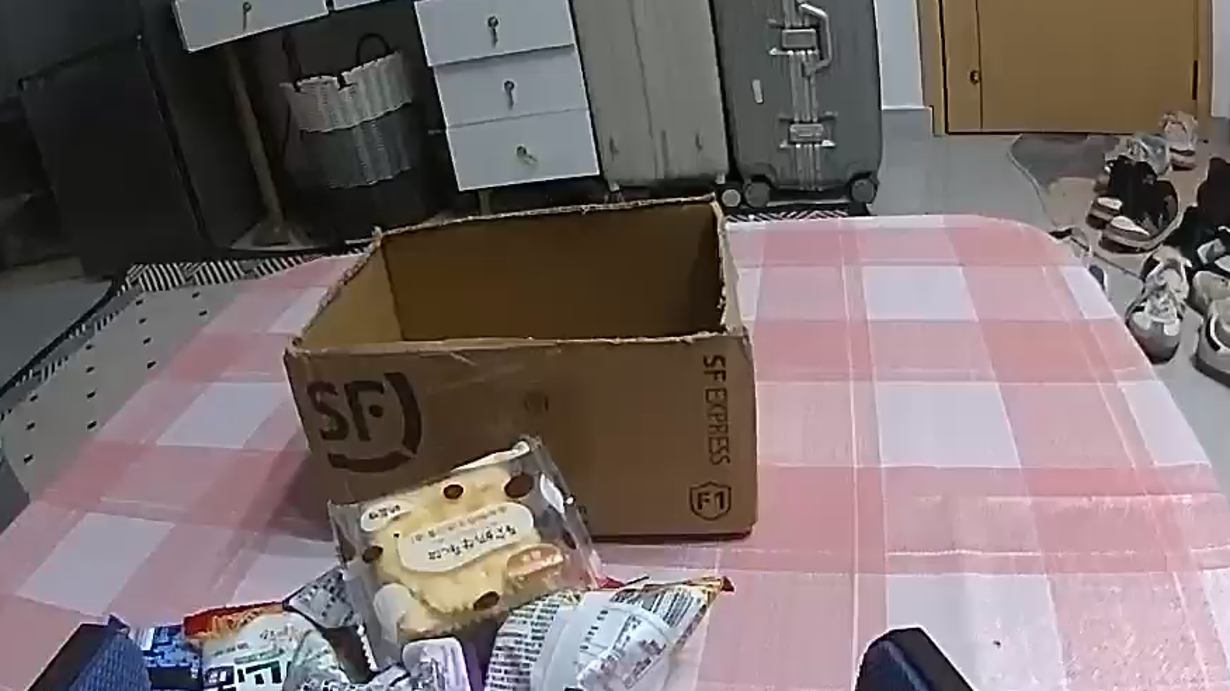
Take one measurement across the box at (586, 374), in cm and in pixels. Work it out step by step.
Actual span ≈ 22.5 cm
Edges: (292, 392), (753, 365)
Span in pixels = √((753 - 292)² + (392 - 365)²) = 462 px
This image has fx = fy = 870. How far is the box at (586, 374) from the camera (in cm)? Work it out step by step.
Distance from the camera = focal length × actual span / span in pixels = 870 × 22.5 / 462 = 42.4 cm
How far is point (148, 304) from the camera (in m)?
2.54
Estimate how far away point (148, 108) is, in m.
2.36
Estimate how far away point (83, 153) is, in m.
2.51
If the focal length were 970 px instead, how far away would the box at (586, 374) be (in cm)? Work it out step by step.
Distance from the camera = focal length × actual span / span in pixels = 970 × 22.5 / 462 = 47.2 cm
